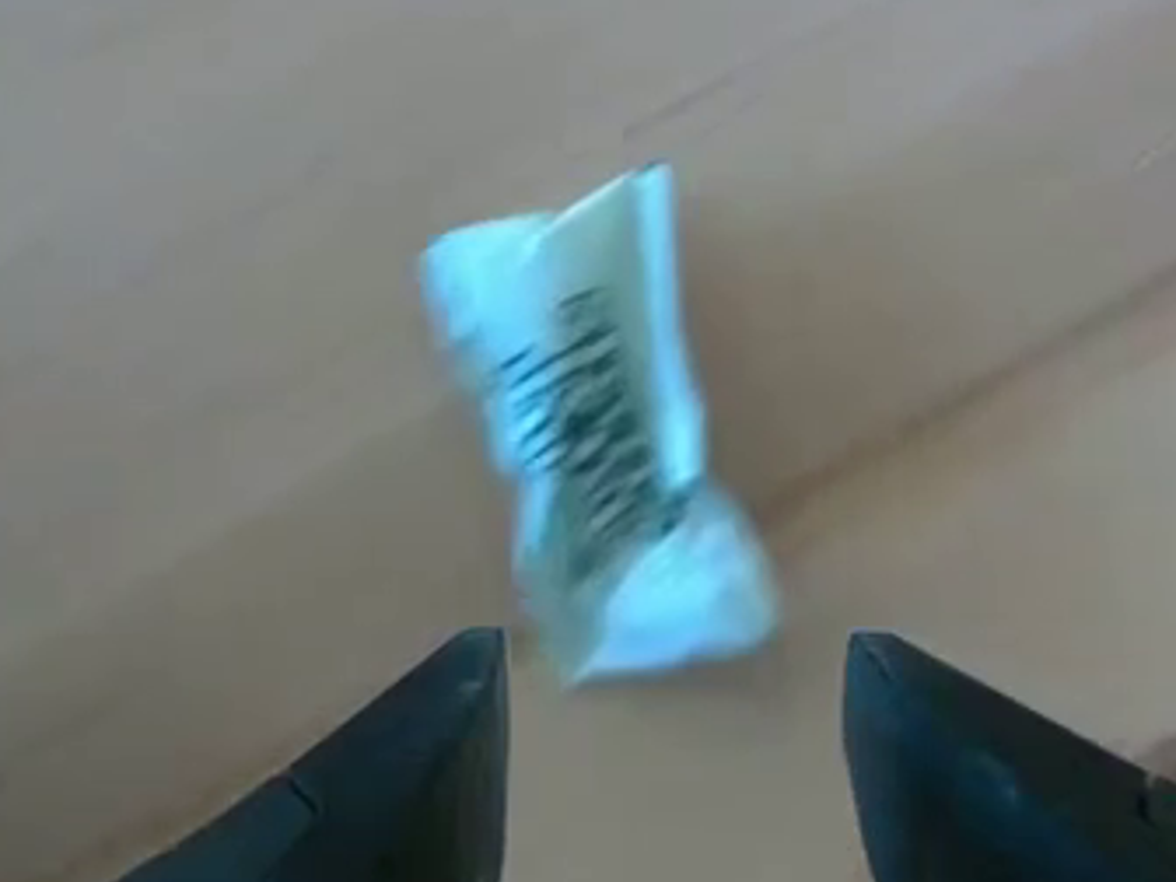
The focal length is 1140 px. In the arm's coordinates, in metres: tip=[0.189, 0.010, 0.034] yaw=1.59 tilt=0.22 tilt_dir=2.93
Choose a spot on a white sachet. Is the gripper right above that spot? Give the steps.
White sachet: at (642, 565)
Spot straight below the gripper: (648, 610)
Gap right in the picture: about -0.001 m
Gap up in the picture: about 0.005 m
Picture right, in the arm's axes = (cos(yaw), sin(yaw)) = (cos(1.59), sin(1.59)) = (-0.019, 1.000)
Picture up, in the arm's axes = (-sin(yaw), cos(yaw)) = (-1.000, -0.019)
Move = gap right * picture right + gap up * picture up = -0.001 * (-0.019, 1.000) + 0.005 * (-1.000, -0.019) = (-0.005, -0.001) m
New position = tip + move = (0.189, 0.010) + (-0.005, -0.001) = (0.184, 0.009) m
Length of the move = sqrt((-0.005)^2 + (-0.001)^2) = 0.005 m
Lined up (within 0.02 m)? 0.005 < 0.02, so yes
